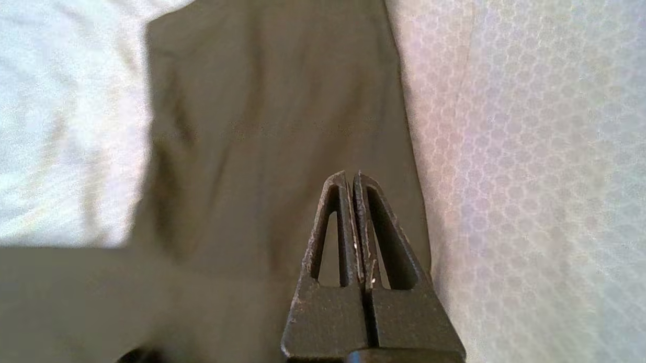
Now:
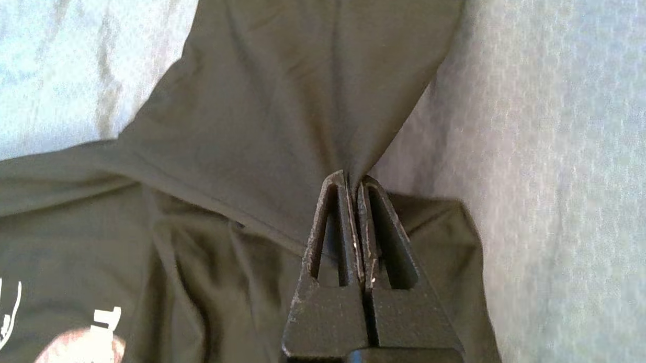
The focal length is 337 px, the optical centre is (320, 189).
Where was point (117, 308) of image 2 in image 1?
out of view
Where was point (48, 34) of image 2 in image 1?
[40, 169]
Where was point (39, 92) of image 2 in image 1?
[27, 230]
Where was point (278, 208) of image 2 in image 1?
out of view
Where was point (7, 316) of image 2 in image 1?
out of view
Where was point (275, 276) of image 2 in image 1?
out of view
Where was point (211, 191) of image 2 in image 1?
out of view
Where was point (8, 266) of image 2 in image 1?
out of view
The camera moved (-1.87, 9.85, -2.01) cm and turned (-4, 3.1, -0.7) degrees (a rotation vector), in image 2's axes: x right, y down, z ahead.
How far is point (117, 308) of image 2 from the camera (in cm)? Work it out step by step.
Same point in image 1: out of view, so can't triangulate
Depth ≈ 22.1 cm
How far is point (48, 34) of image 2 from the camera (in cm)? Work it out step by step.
Same point in image 1: (40, 169)
Lens distortion: small
With the camera's turn undone = (40, 169) rotated by (4, -3.1, 0.7) degrees = (6, 140)
Disparity in y = 140 − 34 = 106 px
Pixels from centre = 140 − 189 = -49 px
Depth = (focal length × move down − pixels from centre × move ahead) ÷ disparity = (337 × 9.85 − (-49) × (-2.01)) ÷ 106 = (3319.45 − 98.49) ÷ 106 = 3220.96 ÷ 106 = 30.4 cm
